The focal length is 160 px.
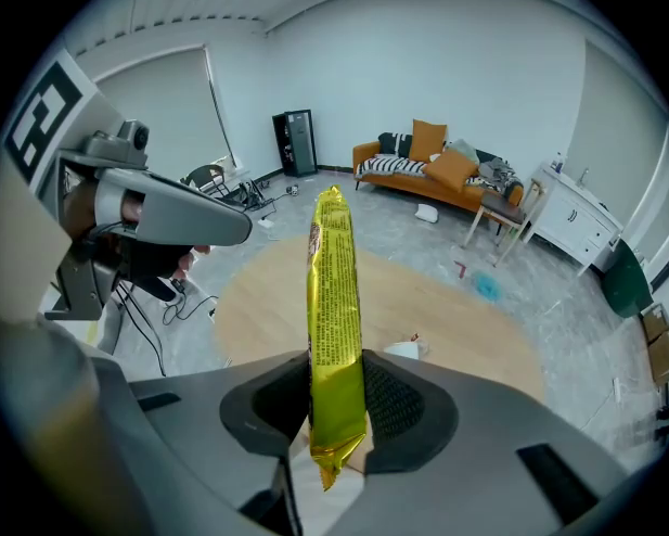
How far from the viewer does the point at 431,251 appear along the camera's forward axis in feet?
3.68

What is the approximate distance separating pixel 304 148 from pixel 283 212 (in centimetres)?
136.0

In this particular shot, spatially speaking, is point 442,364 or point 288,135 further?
point 288,135

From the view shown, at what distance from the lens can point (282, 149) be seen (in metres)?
2.33

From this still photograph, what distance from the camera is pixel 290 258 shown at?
0.55m

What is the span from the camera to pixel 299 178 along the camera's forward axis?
97.09 inches

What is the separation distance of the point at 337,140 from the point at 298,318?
2.67m

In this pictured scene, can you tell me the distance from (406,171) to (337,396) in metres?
1.78

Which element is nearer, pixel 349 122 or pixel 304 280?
pixel 304 280

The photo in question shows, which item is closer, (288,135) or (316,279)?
(316,279)

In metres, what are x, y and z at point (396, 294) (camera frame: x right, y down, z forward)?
(0.165, 0.071, 0.416)

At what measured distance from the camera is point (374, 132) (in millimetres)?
1764

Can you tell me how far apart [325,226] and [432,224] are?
1565 millimetres

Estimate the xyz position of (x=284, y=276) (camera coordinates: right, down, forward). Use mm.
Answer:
(-156, 25, 500)

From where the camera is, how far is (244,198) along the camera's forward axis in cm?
193.9

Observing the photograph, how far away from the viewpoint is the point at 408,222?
4.528 feet

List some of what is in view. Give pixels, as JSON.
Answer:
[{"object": "dark green bin", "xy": [628, 280]}]

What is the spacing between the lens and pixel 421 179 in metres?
1.31
